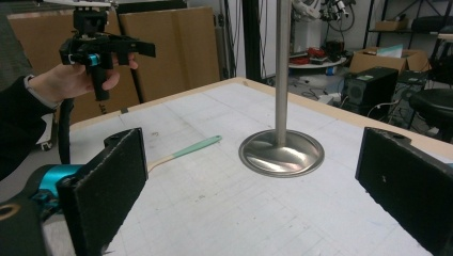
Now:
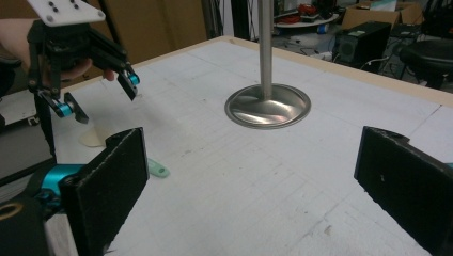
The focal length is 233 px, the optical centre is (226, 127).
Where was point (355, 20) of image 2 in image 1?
[362, 65]
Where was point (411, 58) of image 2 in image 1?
[421, 105]
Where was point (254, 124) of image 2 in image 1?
[268, 171]
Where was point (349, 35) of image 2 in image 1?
[358, 79]
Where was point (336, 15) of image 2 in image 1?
[343, 58]
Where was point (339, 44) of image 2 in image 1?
[347, 87]
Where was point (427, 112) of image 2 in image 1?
hidden
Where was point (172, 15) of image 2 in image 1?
[188, 54]
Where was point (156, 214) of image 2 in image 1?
out of view
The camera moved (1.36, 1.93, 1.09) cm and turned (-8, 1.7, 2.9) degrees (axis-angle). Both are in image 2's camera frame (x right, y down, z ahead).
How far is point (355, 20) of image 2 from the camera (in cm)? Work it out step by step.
In image 1: (362, 65)
Lens distortion: small
Without the rotation = (362, 65) rotated by (8, -1.7, -2.9) degrees = (355, 23)
Disparity in y = 23 - 20 = 3 px, too small to triangulate
Depth by eye ≈ 237.4 cm
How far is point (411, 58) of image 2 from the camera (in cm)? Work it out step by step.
In image 1: (421, 105)
Lens distortion: small
Without the rotation = (421, 105) rotated by (8, -1.7, -2.9) degrees = (412, 63)
Disparity in y = 63 - 58 = 5 px, too small to triangulate
Depth by eye ≈ 100.1 cm
